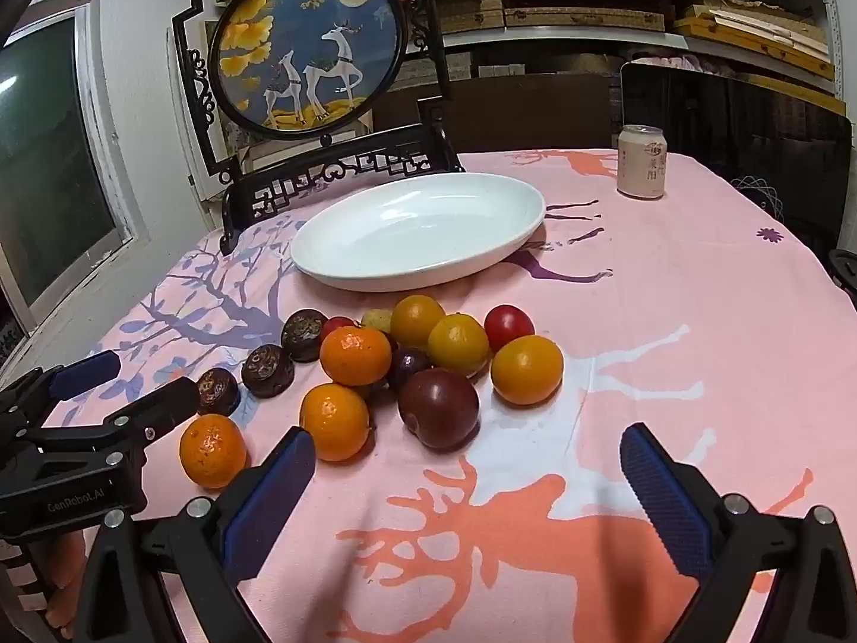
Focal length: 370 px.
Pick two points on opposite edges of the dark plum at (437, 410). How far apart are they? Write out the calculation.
Physical size ≈ 3.9 cm
Edges: (408, 430), (473, 386)
Size in the image = √((473 − 408)² + (430 − 386)²) = 78 px
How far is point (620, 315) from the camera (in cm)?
24.2
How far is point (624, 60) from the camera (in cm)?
94.9
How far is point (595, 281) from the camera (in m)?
0.278
